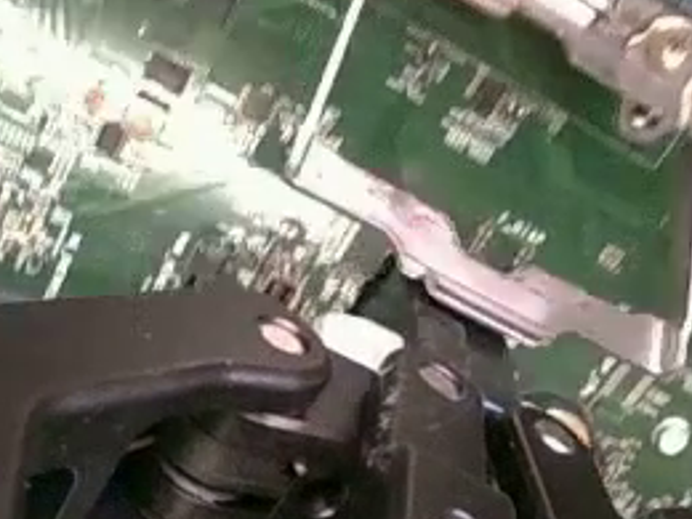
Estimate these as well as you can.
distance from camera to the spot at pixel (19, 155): 19.5 centimetres.
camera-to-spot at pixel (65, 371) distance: 9.0 centimetres.
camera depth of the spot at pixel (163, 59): 18.7 centimetres.
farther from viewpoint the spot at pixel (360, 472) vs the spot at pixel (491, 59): The spot at pixel (491, 59).
